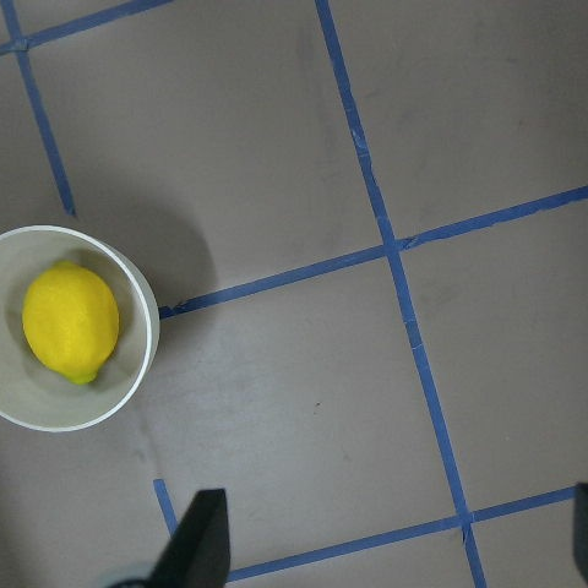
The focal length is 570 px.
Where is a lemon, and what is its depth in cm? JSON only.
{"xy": [71, 311], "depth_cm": 42.2}
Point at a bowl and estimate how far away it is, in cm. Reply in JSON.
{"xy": [30, 395], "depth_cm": 44.0}
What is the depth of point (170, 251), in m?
0.470
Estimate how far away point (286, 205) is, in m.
0.461
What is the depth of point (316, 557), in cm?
49.4
